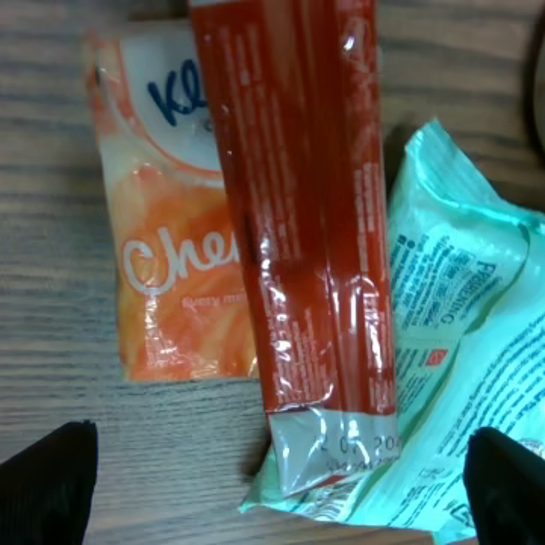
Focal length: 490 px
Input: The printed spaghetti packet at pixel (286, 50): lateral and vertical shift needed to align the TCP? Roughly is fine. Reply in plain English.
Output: Needs 0 inches right and 3 inches up to point at the printed spaghetti packet at pixel (286, 50).
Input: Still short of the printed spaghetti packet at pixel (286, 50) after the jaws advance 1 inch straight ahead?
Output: No
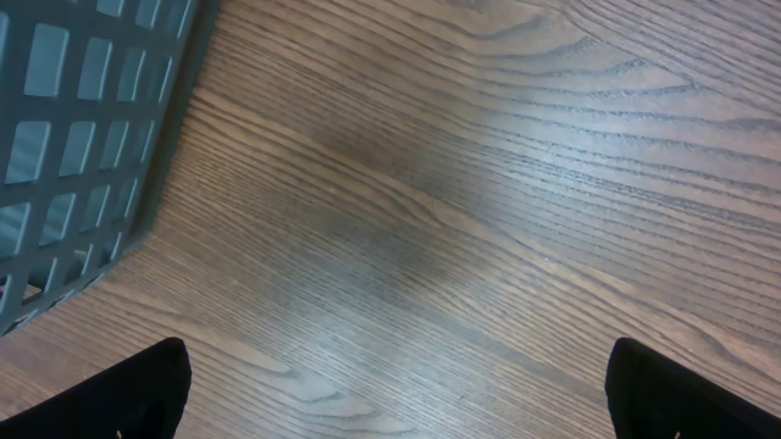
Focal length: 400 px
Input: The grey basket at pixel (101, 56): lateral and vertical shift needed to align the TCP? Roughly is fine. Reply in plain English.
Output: Needs 5 inches left and 2 inches up to point at the grey basket at pixel (101, 56).
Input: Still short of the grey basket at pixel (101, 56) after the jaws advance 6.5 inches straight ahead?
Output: No
